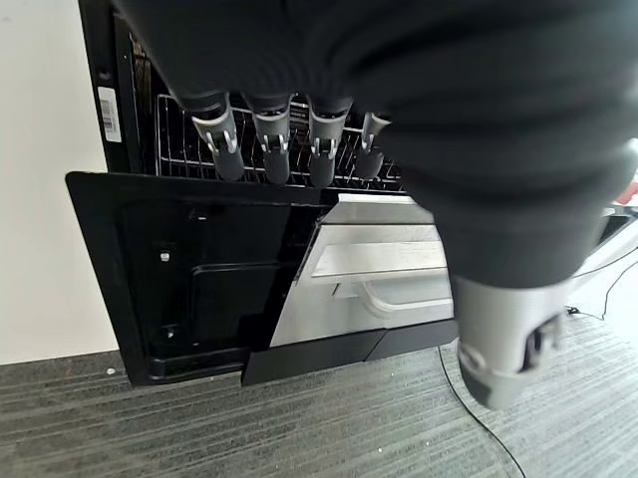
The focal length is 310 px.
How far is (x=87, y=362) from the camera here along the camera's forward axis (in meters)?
0.628

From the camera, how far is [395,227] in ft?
0.734

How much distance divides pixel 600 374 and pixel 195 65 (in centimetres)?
151.6

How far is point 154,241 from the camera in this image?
0.182 metres

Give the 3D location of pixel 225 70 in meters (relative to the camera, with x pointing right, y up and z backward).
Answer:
(-0.023, 0.042, -0.071)

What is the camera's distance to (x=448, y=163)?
0.062m

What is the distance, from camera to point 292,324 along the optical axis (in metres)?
0.290

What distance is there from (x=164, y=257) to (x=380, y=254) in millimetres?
151

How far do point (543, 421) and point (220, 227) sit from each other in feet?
3.576

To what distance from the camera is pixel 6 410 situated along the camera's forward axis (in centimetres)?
53.5

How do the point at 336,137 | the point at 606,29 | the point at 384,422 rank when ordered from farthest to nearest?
the point at 384,422, the point at 336,137, the point at 606,29

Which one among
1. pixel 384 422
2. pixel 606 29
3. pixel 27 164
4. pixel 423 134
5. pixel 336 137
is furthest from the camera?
pixel 384 422

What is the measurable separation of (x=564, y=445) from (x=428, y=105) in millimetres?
1159

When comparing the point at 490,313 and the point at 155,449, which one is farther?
the point at 155,449

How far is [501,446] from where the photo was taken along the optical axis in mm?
790

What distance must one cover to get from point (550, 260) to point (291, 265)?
184 millimetres

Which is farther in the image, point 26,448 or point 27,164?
point 26,448

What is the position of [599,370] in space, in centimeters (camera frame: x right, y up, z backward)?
(98.3, -41.4, -111.3)

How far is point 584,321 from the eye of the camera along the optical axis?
1306 millimetres

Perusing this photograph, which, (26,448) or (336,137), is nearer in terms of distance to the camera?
(336,137)

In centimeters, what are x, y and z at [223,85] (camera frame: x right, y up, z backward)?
(-2.5, 4.1, -7.5)

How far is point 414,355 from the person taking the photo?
901 millimetres

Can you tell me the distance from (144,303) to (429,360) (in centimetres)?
85.0
